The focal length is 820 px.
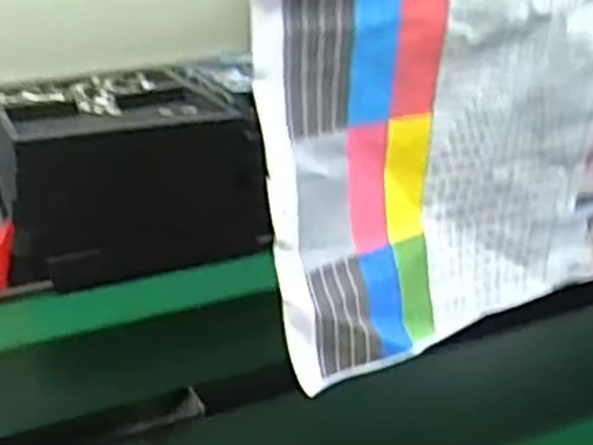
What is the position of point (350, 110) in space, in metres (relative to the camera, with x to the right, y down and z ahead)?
(0.024, -0.050, 0.386)

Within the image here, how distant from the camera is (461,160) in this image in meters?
0.429

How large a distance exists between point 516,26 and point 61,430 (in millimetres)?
638

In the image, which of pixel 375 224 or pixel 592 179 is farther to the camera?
pixel 592 179

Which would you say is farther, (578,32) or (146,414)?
(146,414)

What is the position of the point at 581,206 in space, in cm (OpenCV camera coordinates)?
(16.2, -0.7, 48.6)

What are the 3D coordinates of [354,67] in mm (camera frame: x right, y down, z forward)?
(25, -67, 377)

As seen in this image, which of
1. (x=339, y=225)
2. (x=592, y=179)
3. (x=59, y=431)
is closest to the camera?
(x=339, y=225)

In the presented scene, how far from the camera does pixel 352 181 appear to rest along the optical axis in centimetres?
40.0

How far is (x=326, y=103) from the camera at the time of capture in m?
0.377

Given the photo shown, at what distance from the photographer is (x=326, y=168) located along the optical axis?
384mm

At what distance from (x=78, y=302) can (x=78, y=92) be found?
0.429m

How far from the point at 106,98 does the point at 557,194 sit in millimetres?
959

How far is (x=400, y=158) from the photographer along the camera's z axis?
0.410 m

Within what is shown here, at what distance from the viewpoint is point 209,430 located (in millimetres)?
870

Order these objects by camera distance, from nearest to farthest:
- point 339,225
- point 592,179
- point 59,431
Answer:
point 339,225 < point 592,179 < point 59,431

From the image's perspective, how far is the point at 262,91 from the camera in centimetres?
35.5

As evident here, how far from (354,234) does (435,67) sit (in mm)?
85

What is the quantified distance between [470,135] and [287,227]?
0.370 feet

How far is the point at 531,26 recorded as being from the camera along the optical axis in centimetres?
40.8

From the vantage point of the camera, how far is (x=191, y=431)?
854 millimetres

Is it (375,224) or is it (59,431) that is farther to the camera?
(59,431)

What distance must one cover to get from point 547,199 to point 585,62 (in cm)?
7.9
